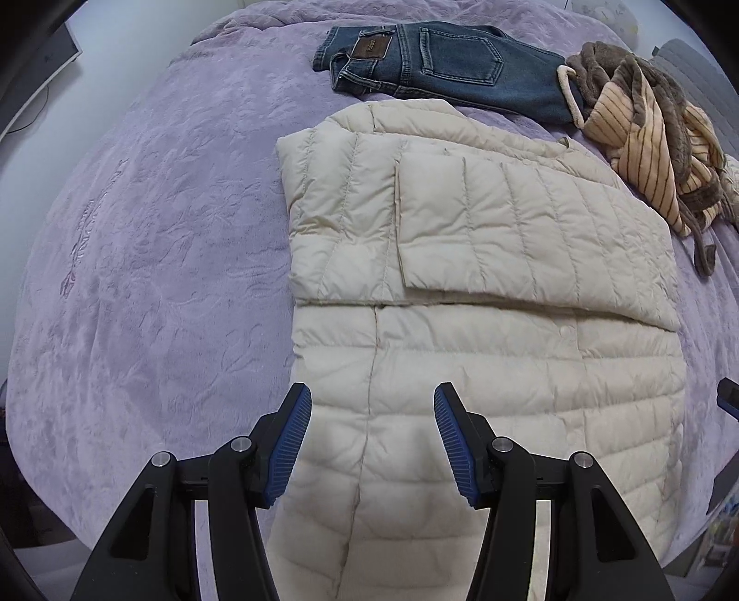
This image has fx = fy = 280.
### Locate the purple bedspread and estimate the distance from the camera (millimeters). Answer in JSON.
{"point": [162, 259], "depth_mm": 223}

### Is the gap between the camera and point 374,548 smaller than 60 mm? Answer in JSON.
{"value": false}

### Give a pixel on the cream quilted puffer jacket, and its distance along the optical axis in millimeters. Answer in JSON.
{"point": [484, 287], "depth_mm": 177}

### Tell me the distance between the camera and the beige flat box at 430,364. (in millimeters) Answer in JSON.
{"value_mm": null}

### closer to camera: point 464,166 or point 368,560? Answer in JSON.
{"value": "point 368,560"}

